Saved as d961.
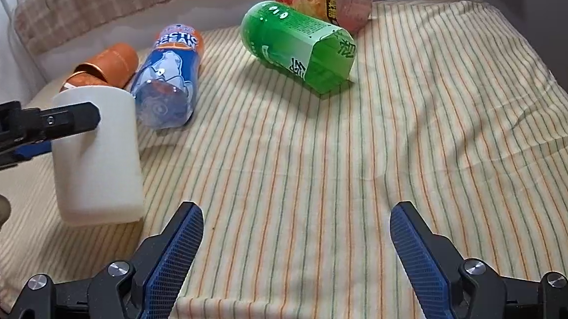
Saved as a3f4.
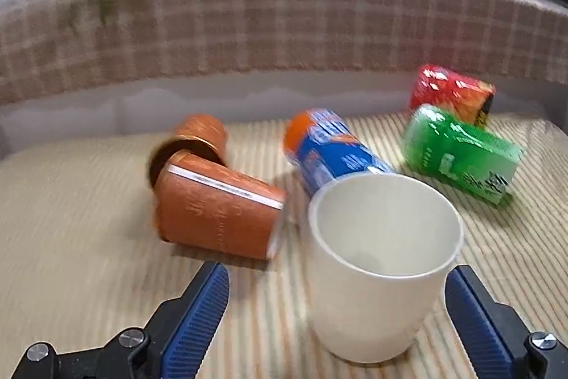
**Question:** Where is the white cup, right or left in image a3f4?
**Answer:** right

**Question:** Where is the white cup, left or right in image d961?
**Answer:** left

